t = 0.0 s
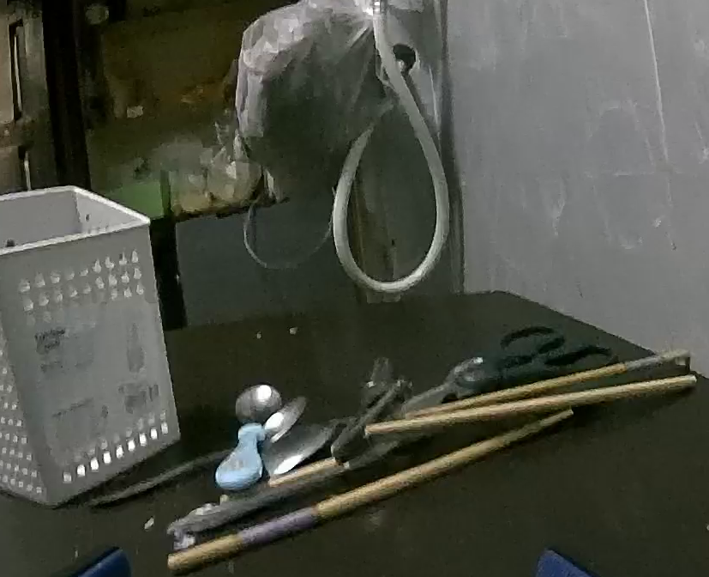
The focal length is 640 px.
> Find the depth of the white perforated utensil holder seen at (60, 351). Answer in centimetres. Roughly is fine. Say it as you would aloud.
thirty-two centimetres
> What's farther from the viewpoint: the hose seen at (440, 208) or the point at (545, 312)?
the hose seen at (440, 208)
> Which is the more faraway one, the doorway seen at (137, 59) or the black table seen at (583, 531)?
the doorway
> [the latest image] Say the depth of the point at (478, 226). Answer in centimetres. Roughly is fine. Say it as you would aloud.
ninety centimetres
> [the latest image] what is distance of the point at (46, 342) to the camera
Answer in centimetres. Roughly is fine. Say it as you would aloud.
thirty-one centimetres
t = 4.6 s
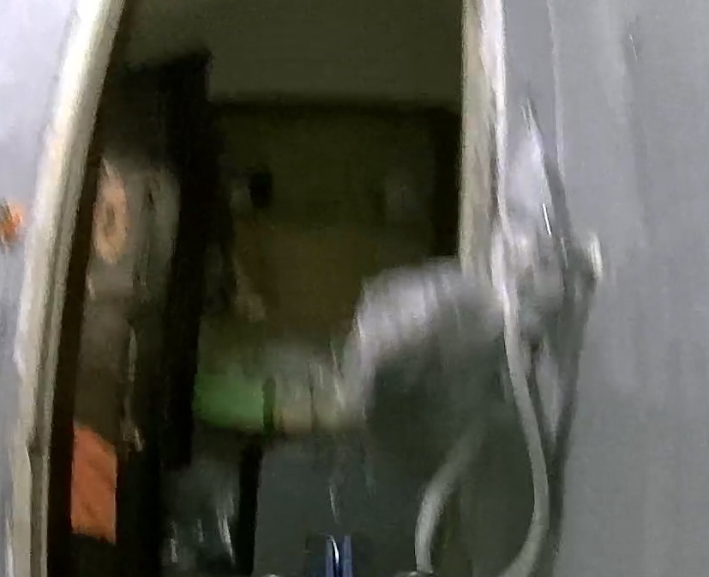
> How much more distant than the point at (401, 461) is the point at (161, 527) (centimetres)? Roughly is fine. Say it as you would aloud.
eighty-seven centimetres
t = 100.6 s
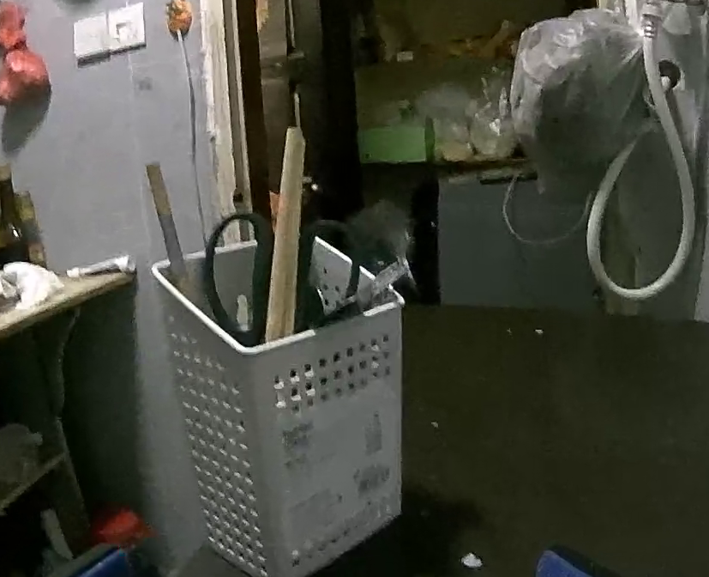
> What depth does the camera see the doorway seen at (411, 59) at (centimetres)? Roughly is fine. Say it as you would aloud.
two hundred twenty-nine centimetres
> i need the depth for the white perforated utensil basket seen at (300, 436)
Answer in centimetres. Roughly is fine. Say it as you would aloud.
thirty-two centimetres
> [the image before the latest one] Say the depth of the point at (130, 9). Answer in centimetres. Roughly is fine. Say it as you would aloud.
one hundred twenty centimetres
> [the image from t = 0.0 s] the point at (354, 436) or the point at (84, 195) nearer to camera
the point at (354, 436)
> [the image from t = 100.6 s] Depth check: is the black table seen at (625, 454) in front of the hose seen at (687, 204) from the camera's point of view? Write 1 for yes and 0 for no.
1
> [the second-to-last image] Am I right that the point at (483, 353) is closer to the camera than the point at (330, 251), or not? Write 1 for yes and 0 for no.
1
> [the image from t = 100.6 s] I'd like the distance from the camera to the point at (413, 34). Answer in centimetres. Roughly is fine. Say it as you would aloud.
two hundred twenty-nine centimetres
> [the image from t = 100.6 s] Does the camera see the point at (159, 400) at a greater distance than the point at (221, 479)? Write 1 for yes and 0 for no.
1
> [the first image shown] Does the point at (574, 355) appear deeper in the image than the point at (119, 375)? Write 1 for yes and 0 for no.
1
